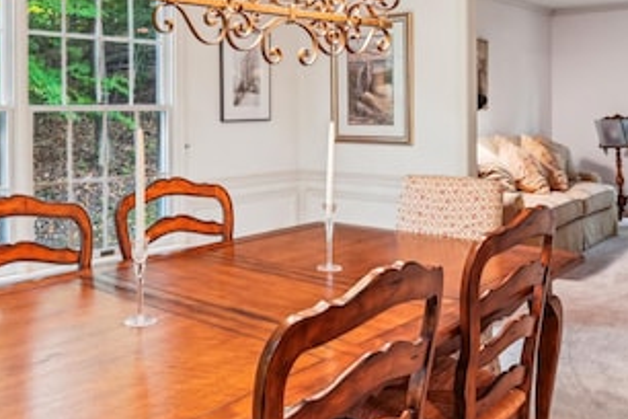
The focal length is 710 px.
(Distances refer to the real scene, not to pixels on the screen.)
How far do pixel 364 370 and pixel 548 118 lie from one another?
25.9 ft

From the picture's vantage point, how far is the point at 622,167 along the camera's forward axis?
8.25 metres

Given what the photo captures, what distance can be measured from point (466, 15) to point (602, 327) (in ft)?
6.56

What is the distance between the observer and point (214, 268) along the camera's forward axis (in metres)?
2.28

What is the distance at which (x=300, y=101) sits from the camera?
4.85m

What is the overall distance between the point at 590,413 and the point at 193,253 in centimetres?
186

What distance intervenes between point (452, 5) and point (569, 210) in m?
2.62

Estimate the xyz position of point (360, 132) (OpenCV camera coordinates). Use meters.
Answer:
(0.29, -0.50, 4.59)

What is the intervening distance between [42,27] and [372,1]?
181 cm

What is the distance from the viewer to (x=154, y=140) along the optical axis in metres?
3.94

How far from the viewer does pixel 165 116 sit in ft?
13.0

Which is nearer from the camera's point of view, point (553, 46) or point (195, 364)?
point (195, 364)

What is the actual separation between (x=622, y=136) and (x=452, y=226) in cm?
547

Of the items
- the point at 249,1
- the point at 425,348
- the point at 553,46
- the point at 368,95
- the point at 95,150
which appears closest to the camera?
the point at 425,348

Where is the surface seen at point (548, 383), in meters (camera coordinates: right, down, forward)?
(0.77, 0.57, 2.51)

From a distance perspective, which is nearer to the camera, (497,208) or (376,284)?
(376,284)

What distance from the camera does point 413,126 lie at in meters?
4.37

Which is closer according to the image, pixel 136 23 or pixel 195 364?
pixel 195 364

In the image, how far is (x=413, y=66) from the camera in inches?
170

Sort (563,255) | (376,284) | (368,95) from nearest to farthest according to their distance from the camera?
(376,284) < (563,255) < (368,95)

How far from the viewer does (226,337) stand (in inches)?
63.4

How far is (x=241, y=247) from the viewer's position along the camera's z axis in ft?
8.50

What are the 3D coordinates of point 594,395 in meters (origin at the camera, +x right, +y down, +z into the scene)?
(1.24, 0.82, 3.39)
